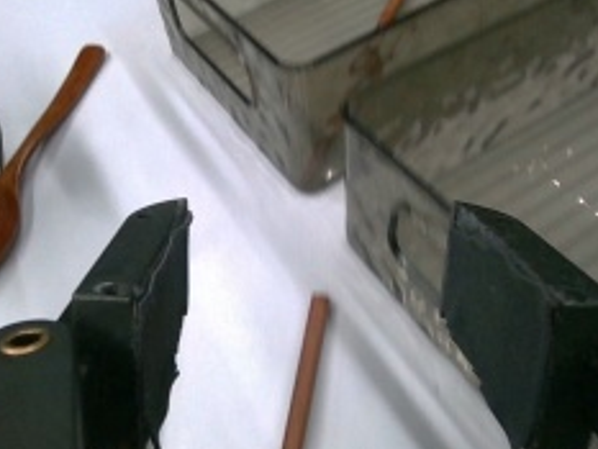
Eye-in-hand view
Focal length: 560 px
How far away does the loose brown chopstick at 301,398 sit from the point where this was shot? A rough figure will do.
Approximately 0.21 m

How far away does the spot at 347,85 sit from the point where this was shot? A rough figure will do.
Approximately 0.22 m

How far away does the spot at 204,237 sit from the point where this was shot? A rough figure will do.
Approximately 0.26 m

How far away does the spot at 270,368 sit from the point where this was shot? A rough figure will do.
Approximately 0.22 m

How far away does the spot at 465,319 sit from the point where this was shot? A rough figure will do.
Approximately 0.10 m

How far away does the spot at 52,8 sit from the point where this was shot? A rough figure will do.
Approximately 0.38 m

